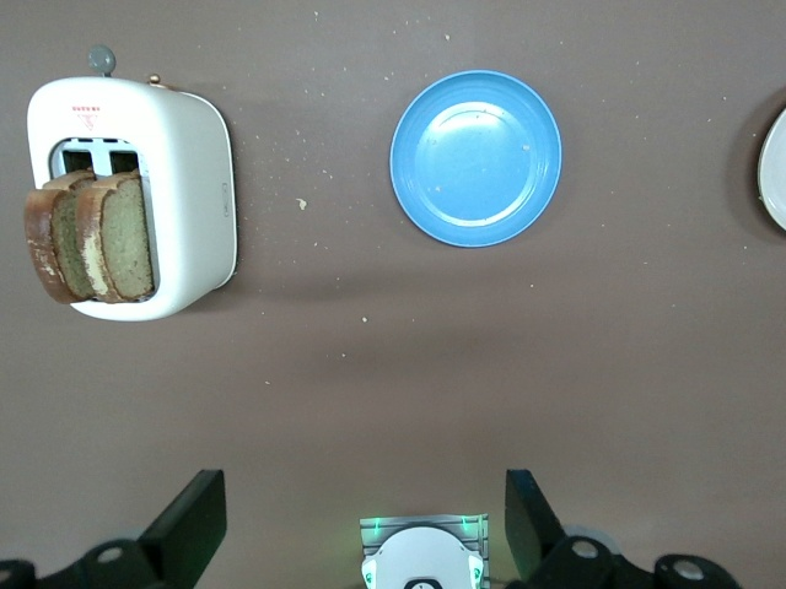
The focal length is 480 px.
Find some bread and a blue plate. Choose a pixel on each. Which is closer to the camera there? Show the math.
Bread: at (50, 207), depth ≈ 37.0 cm
Blue plate: at (475, 152), depth ≈ 56.2 cm
Comparison: 37.0 < 56.2
Closer to the camera: bread
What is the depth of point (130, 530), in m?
0.729
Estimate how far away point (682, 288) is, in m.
0.618
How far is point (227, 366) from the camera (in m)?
0.649
